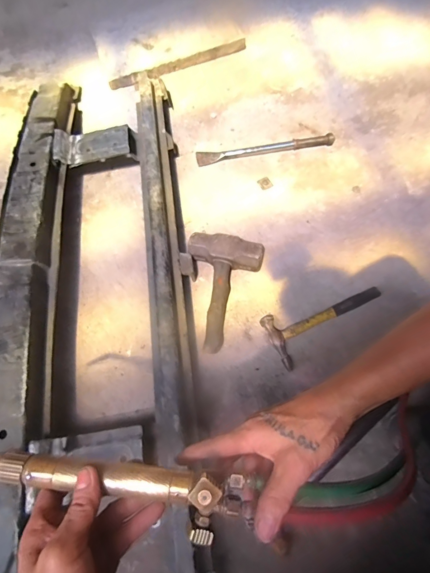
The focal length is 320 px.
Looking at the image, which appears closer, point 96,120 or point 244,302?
point 244,302

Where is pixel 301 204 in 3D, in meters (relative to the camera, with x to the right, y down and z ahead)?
(0.207, -0.195, 0.769)

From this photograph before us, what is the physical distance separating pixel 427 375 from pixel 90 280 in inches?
25.53

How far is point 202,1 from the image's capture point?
1.06 meters

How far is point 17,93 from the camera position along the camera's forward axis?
1.00 metres

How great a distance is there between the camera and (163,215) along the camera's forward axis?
684 mm

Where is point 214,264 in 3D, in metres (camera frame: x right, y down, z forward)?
(-0.002, -0.047, 0.689)

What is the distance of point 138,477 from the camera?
11.40 inches

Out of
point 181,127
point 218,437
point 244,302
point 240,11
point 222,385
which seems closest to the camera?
point 218,437

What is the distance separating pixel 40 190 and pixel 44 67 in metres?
0.64

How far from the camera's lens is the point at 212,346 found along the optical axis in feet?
2.04

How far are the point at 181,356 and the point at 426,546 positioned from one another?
48.5 cm

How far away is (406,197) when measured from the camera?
0.76 metres

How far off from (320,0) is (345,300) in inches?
43.32

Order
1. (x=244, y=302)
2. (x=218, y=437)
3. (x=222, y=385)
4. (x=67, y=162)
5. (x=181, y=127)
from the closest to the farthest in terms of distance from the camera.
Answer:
(x=218, y=437)
(x=222, y=385)
(x=244, y=302)
(x=67, y=162)
(x=181, y=127)

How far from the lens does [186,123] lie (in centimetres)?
90.0

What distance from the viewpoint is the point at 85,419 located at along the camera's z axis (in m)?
0.61

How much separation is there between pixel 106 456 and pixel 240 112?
2.886 feet

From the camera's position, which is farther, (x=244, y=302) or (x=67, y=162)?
(x=67, y=162)

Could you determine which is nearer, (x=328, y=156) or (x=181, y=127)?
(x=328, y=156)

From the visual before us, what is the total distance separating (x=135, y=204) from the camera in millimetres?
793

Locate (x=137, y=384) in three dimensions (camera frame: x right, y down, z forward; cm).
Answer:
(-15.0, 19.0, 63.1)

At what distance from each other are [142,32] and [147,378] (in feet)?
3.45
